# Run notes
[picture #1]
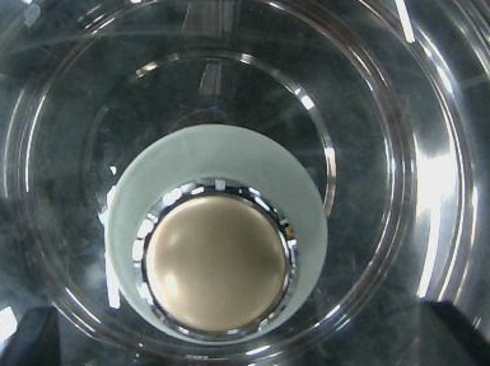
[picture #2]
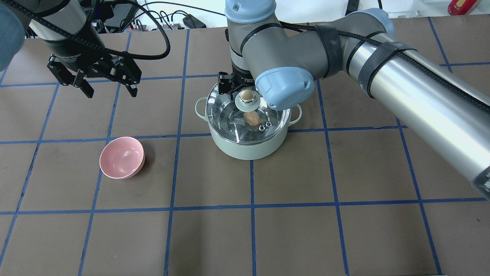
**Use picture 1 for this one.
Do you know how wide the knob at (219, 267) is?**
0.037 m

